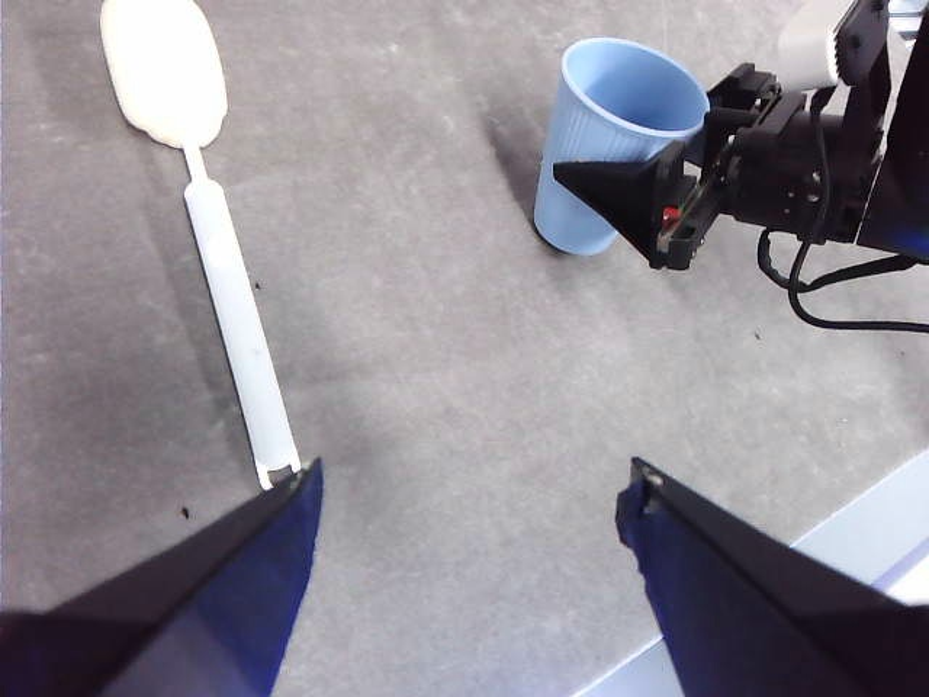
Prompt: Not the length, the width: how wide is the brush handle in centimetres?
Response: 1.9 cm

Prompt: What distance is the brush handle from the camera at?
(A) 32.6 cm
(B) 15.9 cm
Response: (A)

